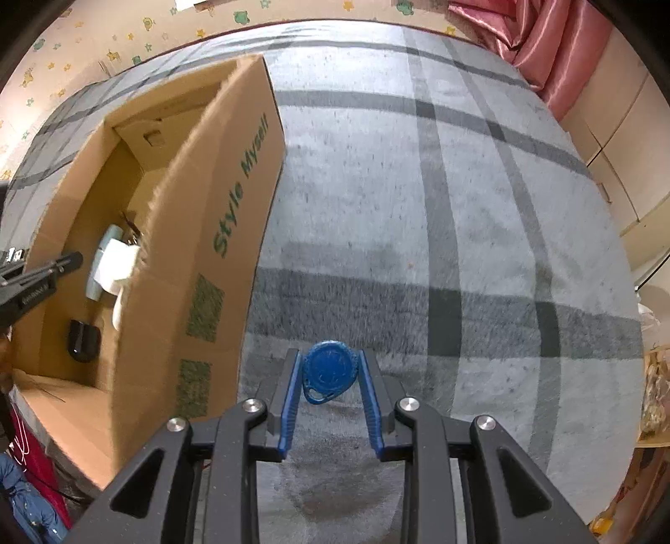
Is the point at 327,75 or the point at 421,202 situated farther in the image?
the point at 327,75

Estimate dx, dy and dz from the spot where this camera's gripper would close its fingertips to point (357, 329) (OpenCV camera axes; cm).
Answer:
(1.8, -0.8, 5.4)

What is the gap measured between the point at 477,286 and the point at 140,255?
226 mm

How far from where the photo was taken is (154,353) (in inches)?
3.40

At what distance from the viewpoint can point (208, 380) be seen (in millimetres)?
130

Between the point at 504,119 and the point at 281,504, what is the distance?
0.57 meters

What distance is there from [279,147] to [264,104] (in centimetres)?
5.4

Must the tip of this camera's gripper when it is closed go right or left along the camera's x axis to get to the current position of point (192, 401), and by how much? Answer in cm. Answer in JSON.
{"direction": "left", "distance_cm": 7.3}

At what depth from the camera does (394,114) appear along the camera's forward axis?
0.899 feet

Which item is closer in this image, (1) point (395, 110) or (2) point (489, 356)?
(2) point (489, 356)

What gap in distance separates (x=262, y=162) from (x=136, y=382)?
17.8 cm

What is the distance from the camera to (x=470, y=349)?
0.17 m

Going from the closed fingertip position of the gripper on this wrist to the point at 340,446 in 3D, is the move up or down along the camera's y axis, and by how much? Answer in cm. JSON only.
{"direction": "down", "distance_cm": 7.1}

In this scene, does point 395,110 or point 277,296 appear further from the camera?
point 395,110

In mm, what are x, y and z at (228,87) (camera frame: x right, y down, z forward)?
(-63, -125, 113)

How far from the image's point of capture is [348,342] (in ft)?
0.59

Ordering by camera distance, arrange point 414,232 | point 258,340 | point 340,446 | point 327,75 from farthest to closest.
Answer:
1. point 327,75
2. point 414,232
3. point 258,340
4. point 340,446

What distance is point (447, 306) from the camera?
0.612 feet

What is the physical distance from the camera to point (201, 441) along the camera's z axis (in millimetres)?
63

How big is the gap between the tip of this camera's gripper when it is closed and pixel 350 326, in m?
0.06

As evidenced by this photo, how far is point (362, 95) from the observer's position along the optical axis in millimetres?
293

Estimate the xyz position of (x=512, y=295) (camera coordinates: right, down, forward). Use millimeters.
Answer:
(159, 5, 186)

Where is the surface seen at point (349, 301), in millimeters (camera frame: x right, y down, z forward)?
(14, 8, 191)

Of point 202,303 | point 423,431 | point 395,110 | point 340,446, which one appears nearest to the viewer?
point 423,431

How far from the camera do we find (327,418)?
0.16m

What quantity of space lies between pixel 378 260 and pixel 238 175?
123 mm
